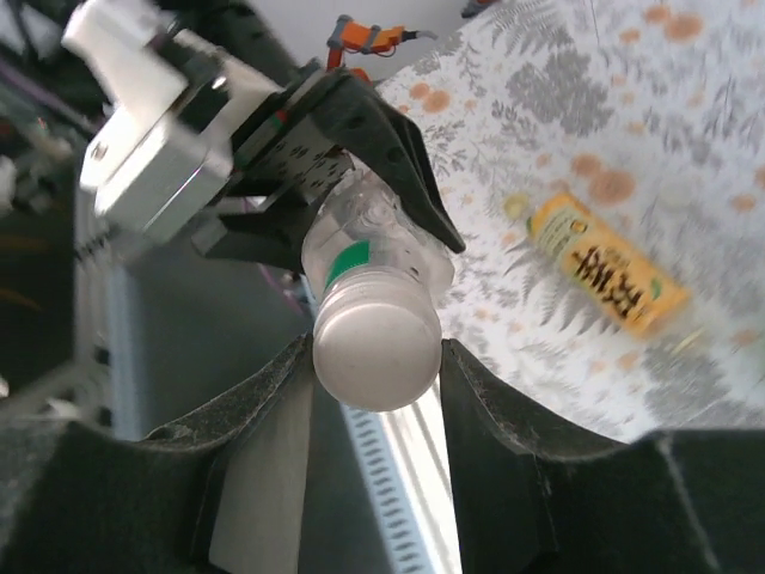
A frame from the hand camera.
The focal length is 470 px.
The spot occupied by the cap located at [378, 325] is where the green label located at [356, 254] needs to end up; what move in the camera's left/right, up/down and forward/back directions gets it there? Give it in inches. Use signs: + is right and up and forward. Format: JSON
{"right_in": 0.3, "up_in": -0.9, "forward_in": -1.7}
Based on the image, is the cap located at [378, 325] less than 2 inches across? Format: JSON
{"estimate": true}
